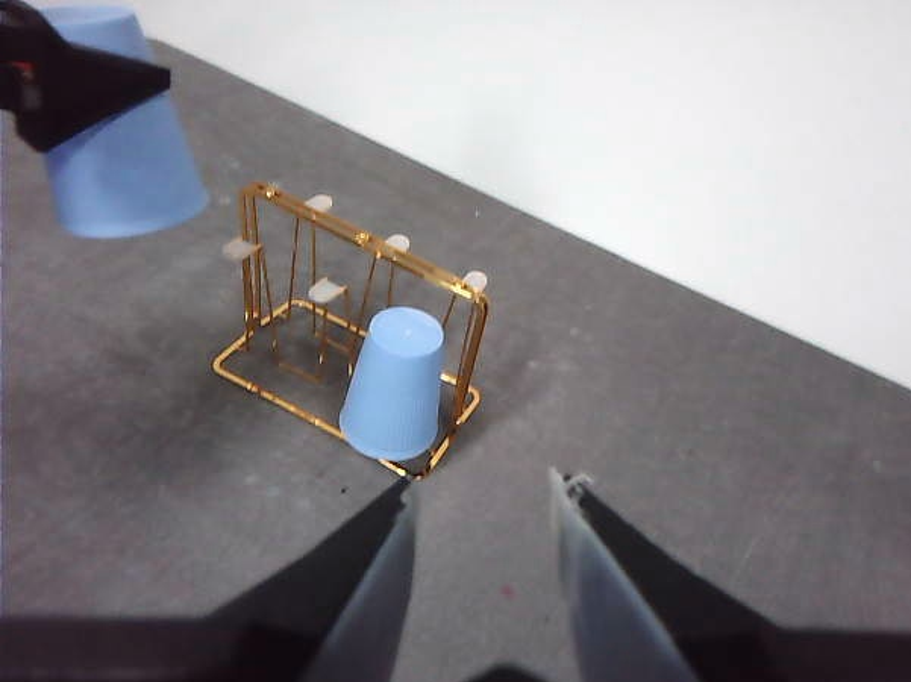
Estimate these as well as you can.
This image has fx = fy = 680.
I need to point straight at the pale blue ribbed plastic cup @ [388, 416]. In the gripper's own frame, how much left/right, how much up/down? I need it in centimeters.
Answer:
8.3 cm to the left / 15.5 cm down
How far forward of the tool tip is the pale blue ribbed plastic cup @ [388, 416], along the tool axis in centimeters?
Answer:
roughly 36.6 cm
